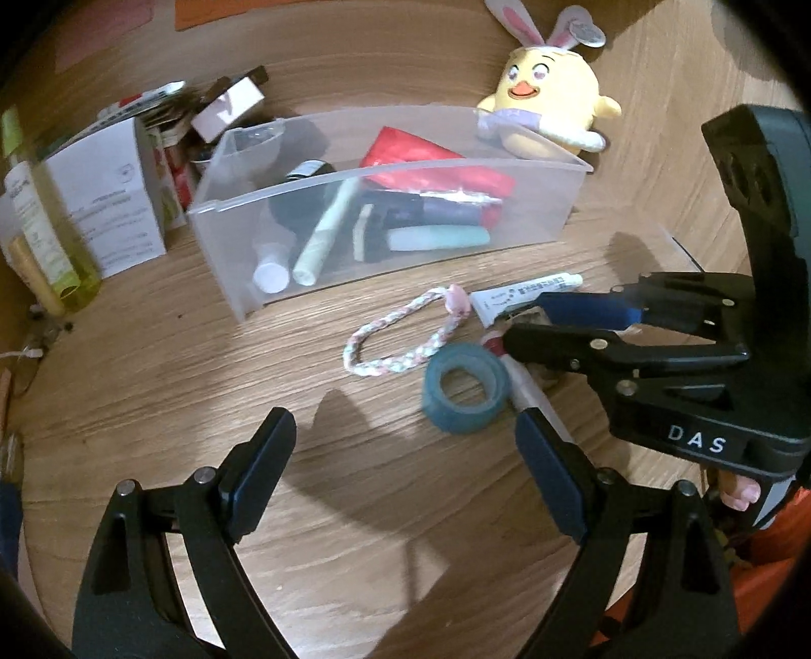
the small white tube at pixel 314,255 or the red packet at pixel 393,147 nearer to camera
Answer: the small white tube
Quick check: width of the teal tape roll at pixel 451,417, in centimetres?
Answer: approx. 3.9 centimetres
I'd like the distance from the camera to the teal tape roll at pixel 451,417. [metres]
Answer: approx. 0.127 metres
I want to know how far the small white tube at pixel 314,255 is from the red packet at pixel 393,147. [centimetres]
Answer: approx. 14.2 centimetres
